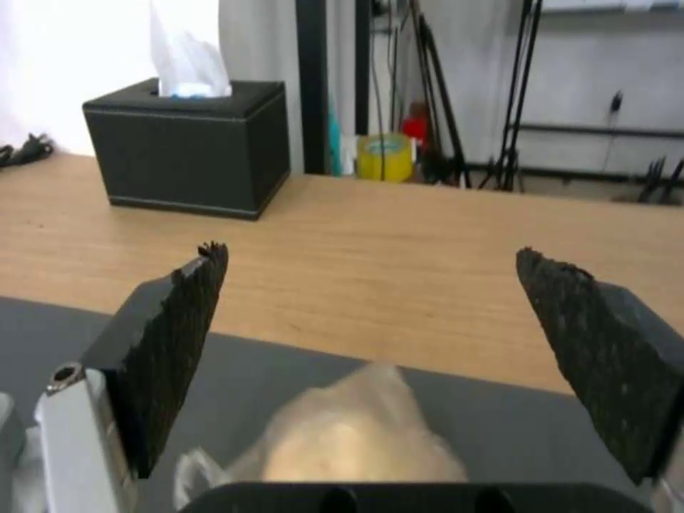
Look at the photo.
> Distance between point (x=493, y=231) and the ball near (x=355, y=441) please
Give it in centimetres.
roughly 28.7 centimetres
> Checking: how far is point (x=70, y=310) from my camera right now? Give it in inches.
It's about 11.6 inches away.
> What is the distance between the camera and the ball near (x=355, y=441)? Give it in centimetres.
Close to 13.7 centimetres.
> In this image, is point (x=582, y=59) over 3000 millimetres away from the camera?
Nope.
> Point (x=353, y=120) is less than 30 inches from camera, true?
Nope.
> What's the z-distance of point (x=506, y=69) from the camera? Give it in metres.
The camera is 2.328 metres from point (x=506, y=69).
